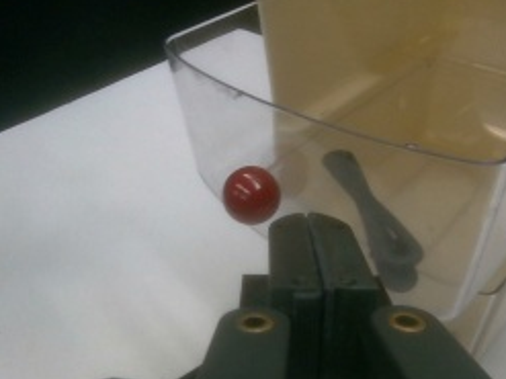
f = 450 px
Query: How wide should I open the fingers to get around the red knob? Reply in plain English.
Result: A gripper closing on the red knob needs an opening of about 0.016 metres.
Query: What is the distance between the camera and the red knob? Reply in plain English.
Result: The red knob has a depth from the camera of 0.125 metres.
